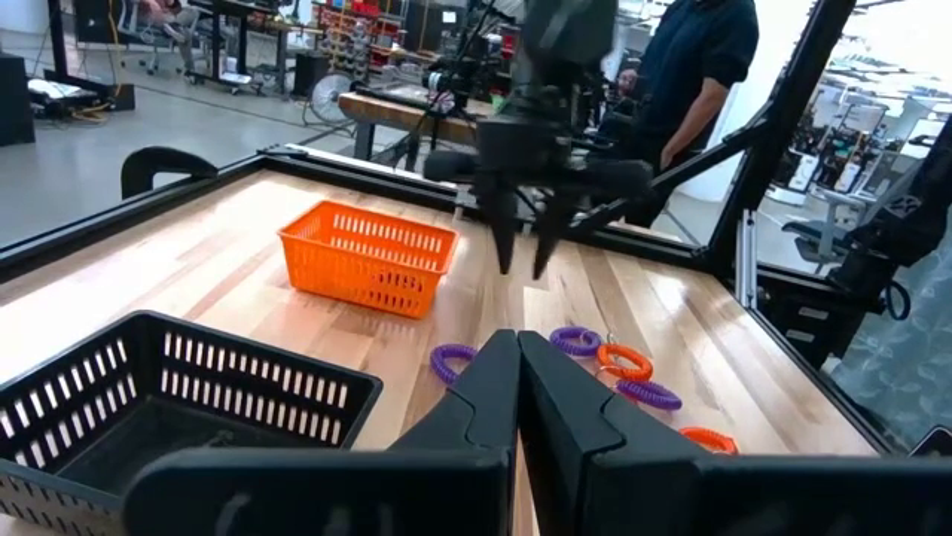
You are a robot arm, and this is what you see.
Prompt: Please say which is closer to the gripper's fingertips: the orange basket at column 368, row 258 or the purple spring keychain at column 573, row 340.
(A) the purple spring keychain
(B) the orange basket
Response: B

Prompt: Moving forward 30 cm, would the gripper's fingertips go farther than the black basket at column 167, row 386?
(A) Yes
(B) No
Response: A

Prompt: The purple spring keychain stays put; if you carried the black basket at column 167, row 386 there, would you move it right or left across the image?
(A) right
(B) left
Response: A

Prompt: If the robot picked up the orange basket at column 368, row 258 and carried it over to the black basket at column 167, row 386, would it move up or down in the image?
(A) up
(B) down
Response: B

